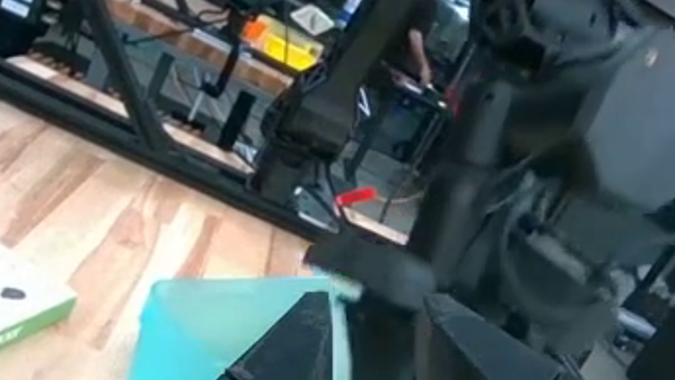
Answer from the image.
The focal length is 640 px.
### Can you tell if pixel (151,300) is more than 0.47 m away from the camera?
No.

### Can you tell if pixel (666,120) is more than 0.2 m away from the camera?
Yes.

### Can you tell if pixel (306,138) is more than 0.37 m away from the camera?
Yes.

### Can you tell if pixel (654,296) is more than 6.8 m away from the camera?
No.

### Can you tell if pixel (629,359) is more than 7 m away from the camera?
No.

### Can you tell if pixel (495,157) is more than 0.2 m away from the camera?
Yes.

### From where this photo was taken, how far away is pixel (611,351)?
3.631 m.

